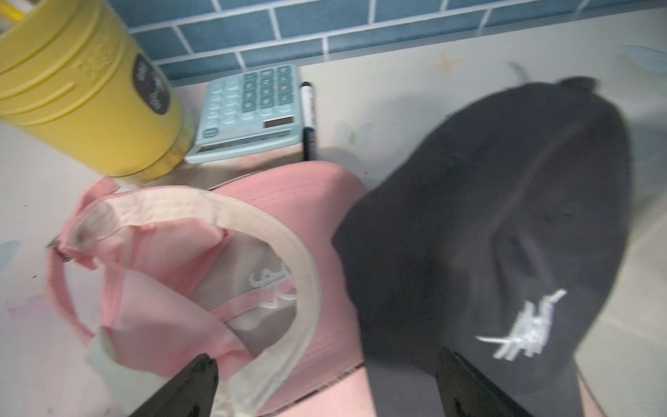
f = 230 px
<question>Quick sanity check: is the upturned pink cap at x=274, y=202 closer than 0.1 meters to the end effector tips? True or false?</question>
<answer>false</answer>
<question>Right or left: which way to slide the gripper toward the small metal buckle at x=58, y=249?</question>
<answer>left</answer>
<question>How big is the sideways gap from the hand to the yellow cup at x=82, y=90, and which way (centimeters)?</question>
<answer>17.5 centimeters left</answer>
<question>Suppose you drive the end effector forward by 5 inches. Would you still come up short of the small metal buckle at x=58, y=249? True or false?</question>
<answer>false</answer>
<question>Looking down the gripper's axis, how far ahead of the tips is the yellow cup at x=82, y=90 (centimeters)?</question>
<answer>approx. 12.9 centimeters</answer>
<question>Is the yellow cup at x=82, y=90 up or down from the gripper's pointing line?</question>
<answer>up</answer>
